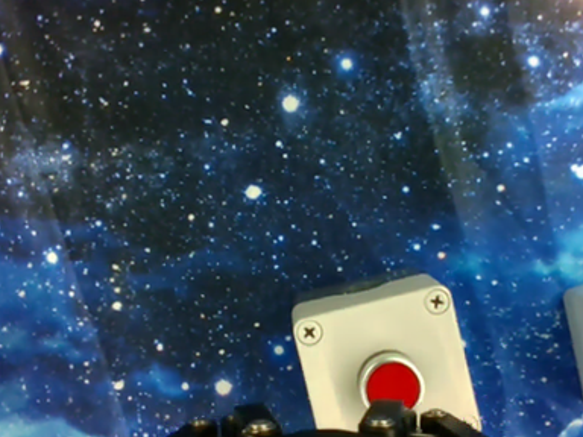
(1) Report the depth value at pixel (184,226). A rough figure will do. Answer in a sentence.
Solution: I'd estimate 39 centimeters.
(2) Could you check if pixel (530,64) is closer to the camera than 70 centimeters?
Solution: yep
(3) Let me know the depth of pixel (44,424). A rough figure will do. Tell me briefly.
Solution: Depth: 40 centimeters.
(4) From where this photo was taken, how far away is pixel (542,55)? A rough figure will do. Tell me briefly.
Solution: Somewhere near 39 centimeters.
